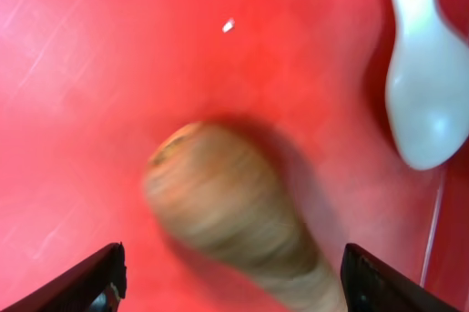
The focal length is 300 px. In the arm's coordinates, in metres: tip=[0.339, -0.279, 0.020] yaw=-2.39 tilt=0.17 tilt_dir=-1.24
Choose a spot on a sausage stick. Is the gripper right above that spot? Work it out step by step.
Sausage stick: at (235, 227)
Where the gripper would land: (230, 232)
Offset right in the image ≈ 0.002 m
Offset up in the image ≈ 0.002 m
Image right, in the arm's axes = (cos(yaw), sin(yaw)) = (cos(-2.39), sin(-2.39)) = (-0.731, -0.683)
Image up, in the arm's axes = (-sin(yaw), cos(yaw)) = (0.683, -0.731)
Move = offset right · image right + offset up · image up = 0.002 · (-0.731, -0.683) + 0.002 · (0.683, -0.731) = (0.000, -0.003) m
Target = tip + move = (0.339, -0.279) + (0.000, -0.003) = (0.339, -0.282) m
Distance to move = √(0.000² + (-0.003)²) = 0.003 m
Lined up (within 0.02 m)? 0.003 < 0.02, so yes
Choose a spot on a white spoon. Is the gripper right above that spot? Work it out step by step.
White spoon: at (434, 90)
Where the gripper would land: (230, 232)
Offset right in the image ≈ 0.070 m
Offset up in the image ≈ 0.053 m
Image right, in the arm's axes = (cos(yaw), sin(yaw)) = (cos(-2.39), sin(-2.39)) = (-0.731, -0.683)
Image up, in the arm's axes = (-sin(yaw), cos(yaw)) = (0.683, -0.731)
Move = offset right · image right + offset up · image up = 0.070 · (-0.731, -0.683) + 0.053 · (0.683, -0.731) = (-0.015, -0.087) m
Target = tip + move = (0.339, -0.279) + (-0.015, -0.087) = (0.324, -0.366) m
Distance to move = √((-0.015)² + (-0.087)²) = 0.088 m
Lined up (within 0.02 m)? 0.088 ≥ 0.02, so no
